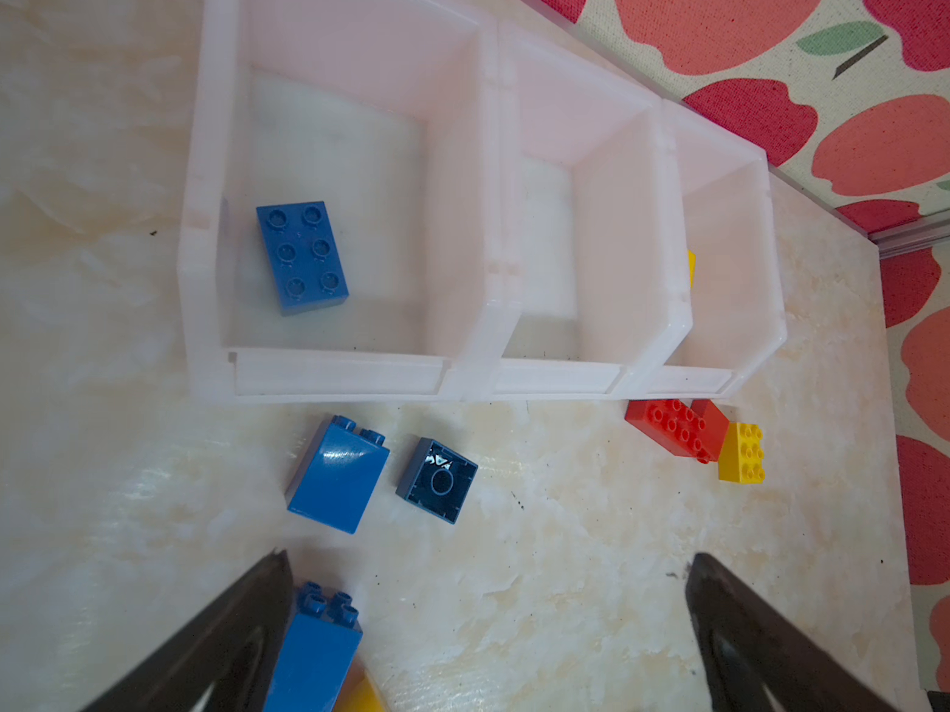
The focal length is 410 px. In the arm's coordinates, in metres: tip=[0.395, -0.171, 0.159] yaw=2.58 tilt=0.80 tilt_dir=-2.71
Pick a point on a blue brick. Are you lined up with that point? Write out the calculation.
Blue brick: at (317, 645)
Spot straight below the gripper: (373, 497)
Offset right in the picture: about -0.020 m
Offset up in the picture: about -0.054 m
Picture right, in the arm's axes = (cos(yaw), sin(yaw)) = (cos(2.58), sin(2.58)) = (-0.846, 0.533)
Picture up, in the arm's axes = (-sin(yaw), cos(yaw)) = (-0.533, -0.846)
Move = offset right * picture right + offset up * picture up = -0.020 * (-0.846, 0.533) + (-0.054) * (-0.533, -0.846) = (0.046, 0.035) m
Target = tip + move = (0.395, -0.171) + (0.046, 0.035) = (0.441, -0.136) m
Distance to move = sqrt(0.046^2 + 0.035^2) = 0.058 m
Lined up (within 0.02 m)? 0.058 >= 0.02, so no
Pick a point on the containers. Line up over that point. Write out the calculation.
Containers: at (343, 374)
Spot straight below the gripper: (373, 497)
Offset right in the picture: about -0.018 m
Offset up in the picture: about 0.053 m
Picture right, in the arm's axes = (cos(yaw), sin(yaw)) = (cos(2.58), sin(2.58)) = (-0.846, 0.533)
Picture up, in the arm's axes = (-sin(yaw), cos(yaw)) = (-0.533, -0.846)
Move = offset right * picture right + offset up * picture up = -0.018 * (-0.846, 0.533) + 0.053 * (-0.533, -0.846) = (-0.013, -0.054) m
Target = tip + move = (0.395, -0.171) + (-0.013, -0.054) = (0.382, -0.225) m
Distance to move = sqrt((-0.013)^2 + (-0.054)^2) = 0.056 m
Lined up before moving (within 0.02 m)? 0.056 >= 0.02, so no
